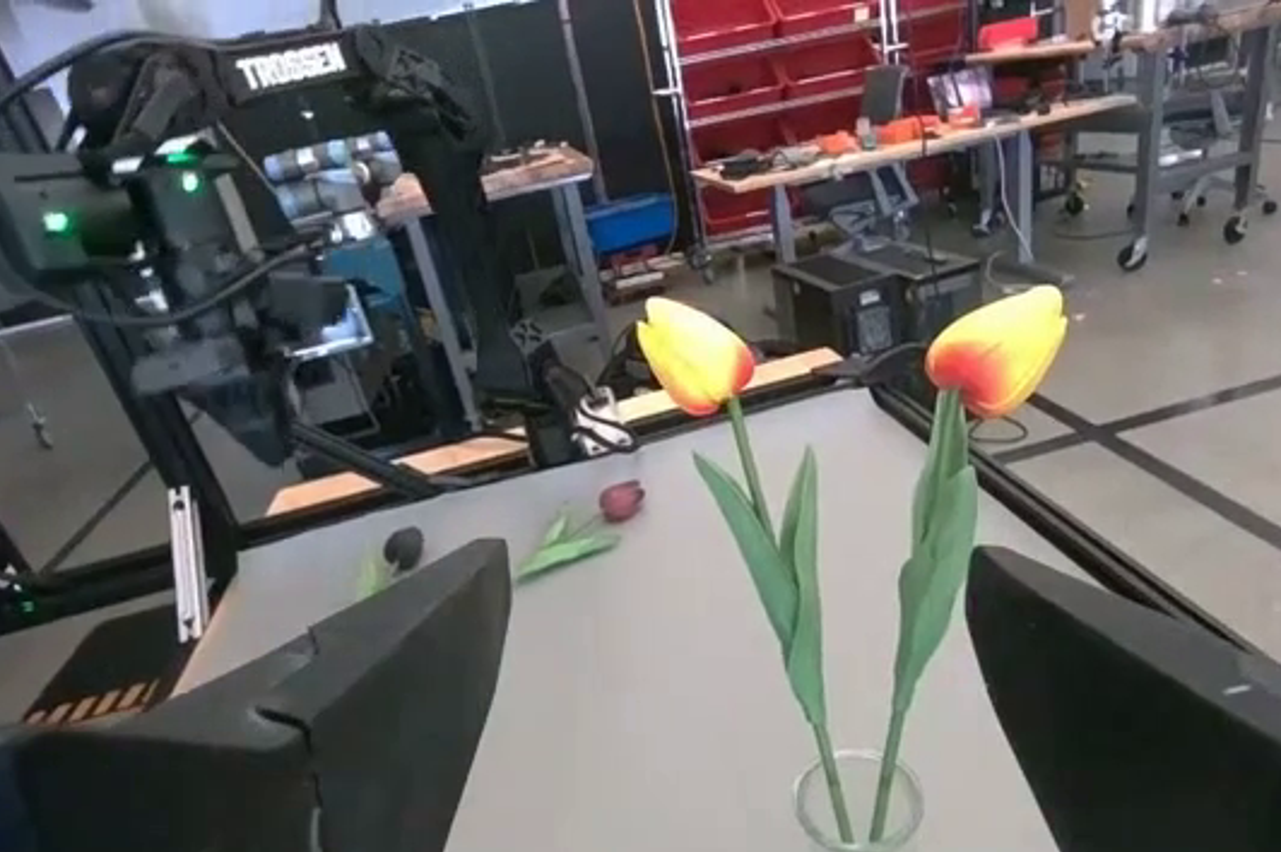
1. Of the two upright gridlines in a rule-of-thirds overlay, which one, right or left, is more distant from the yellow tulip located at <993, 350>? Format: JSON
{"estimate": "left"}
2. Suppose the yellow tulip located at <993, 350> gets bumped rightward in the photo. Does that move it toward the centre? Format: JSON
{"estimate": "no"}
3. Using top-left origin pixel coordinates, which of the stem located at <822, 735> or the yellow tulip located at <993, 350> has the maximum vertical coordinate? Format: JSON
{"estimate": "the stem"}
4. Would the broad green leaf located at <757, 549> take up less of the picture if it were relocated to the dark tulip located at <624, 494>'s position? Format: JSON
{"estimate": "yes"}
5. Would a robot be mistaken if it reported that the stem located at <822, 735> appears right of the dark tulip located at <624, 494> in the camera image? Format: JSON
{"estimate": "no"}
